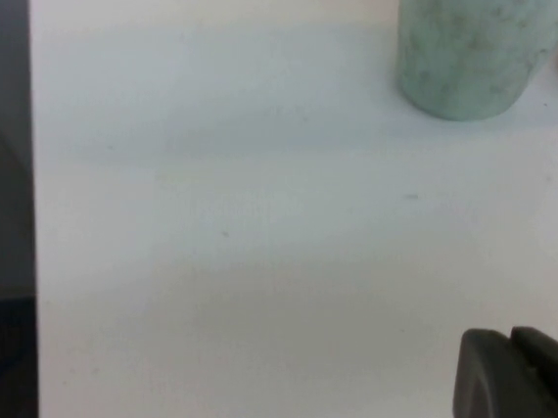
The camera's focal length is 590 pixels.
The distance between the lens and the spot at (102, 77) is 32.1 centimetres.
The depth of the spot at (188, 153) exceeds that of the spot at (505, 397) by 21.0 centimetres.
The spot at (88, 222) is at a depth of 27.3 centimetres.
